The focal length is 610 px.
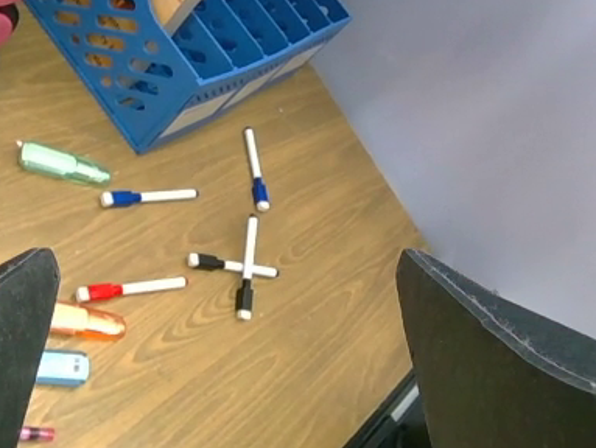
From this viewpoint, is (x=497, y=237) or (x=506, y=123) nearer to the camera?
(x=506, y=123)

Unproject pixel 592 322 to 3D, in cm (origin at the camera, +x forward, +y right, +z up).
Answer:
(85.5, 39.3, -13.1)

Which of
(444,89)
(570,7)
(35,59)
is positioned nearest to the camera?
(35,59)

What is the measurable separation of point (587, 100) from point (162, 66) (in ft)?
1.69

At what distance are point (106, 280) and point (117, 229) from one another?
2.15 inches

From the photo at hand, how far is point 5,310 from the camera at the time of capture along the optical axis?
0.12 m

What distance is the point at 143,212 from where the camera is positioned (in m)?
0.59

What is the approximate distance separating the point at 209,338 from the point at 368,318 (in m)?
0.23

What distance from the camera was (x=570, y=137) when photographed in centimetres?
77.9

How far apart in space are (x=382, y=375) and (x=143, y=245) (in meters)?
0.32

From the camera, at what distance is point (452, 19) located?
80.4 cm

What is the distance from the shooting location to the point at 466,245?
0.92m

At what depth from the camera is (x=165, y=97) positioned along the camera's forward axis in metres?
0.56

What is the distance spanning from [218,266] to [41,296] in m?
0.48

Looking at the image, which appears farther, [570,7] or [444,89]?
[444,89]

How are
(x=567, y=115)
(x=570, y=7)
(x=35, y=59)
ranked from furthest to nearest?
(x=567, y=115) > (x=570, y=7) > (x=35, y=59)

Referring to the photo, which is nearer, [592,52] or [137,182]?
[137,182]

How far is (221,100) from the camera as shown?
63.6 centimetres

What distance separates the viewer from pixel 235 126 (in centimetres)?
73.1

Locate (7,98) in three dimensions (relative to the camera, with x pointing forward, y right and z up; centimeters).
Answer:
(54.3, -27.2, 11.7)

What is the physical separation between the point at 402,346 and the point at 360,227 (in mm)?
156

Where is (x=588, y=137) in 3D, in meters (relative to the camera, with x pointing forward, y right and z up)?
(0.768, 0.356, 0.107)

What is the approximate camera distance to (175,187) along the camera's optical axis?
2.068 ft
